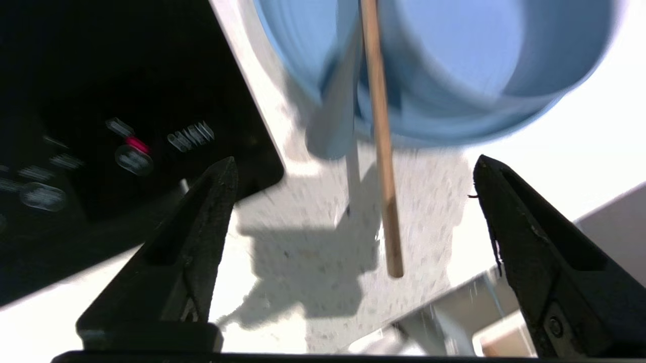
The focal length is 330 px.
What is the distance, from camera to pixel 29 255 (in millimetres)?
167

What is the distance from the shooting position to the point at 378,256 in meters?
0.189

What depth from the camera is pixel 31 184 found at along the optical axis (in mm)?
169

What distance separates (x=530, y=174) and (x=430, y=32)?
0.107m

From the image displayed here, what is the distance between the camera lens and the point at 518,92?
0.181 m

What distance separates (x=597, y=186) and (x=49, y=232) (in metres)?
0.324

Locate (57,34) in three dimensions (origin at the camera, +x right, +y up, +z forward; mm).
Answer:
(-143, 82, 176)

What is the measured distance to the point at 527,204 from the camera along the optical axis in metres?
0.092

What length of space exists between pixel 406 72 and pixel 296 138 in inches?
2.76

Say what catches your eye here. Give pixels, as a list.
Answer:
- thin wooden chopstick (383, 177)

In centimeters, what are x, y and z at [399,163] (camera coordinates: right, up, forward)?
(4.6, 1.3, 19.2)

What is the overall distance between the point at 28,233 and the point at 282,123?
5.67 inches

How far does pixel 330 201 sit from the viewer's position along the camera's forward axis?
18.9 centimetres

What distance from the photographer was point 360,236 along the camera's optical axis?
0.189 m

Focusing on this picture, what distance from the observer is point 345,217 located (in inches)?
7.43
